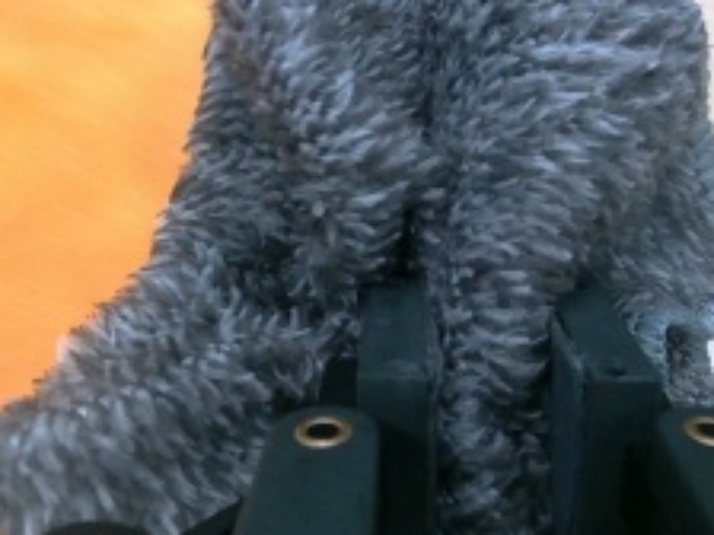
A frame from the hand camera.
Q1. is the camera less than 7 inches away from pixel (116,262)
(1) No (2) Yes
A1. 1

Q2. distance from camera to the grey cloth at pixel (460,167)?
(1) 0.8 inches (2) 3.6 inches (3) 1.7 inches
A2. 2

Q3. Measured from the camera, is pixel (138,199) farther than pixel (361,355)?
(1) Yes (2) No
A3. 1

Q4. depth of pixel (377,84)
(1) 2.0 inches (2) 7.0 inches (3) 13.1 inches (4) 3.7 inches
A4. 4

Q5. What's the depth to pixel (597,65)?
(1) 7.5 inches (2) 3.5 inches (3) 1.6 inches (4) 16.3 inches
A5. 2

